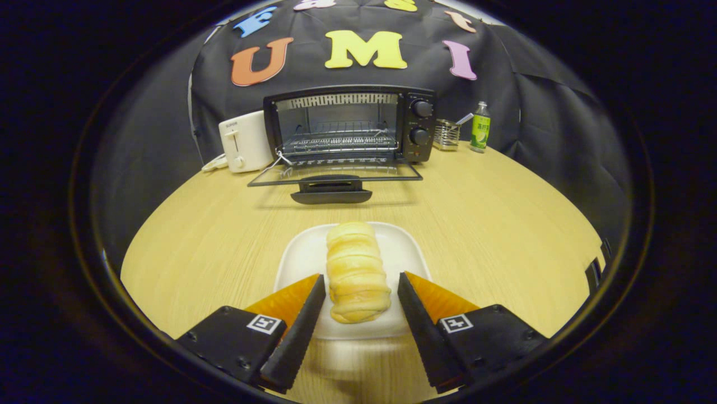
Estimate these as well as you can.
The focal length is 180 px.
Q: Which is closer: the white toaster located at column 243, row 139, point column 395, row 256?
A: point column 395, row 256
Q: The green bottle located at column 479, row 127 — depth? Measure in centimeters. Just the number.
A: 43.4
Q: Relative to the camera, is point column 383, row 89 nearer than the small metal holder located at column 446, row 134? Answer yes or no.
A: yes
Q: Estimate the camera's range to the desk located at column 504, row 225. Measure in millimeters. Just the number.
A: 213
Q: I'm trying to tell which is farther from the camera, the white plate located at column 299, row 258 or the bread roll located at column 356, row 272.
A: white plate
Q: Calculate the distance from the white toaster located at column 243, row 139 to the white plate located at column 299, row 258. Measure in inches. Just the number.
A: 13.0
